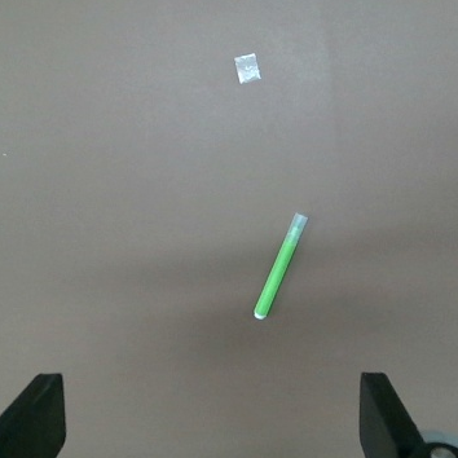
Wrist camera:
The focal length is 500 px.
The lateral correction needed for the small white scrap seen at x=247, y=62 is to the right.
Projected onto the approach axis, the distance from the fingertips to the light green pen comes to 40 cm.
To be level with the small white scrap seen at x=247, y=62, the gripper must still advance 40 cm.
The side of the gripper that the light green pen is on is the right.
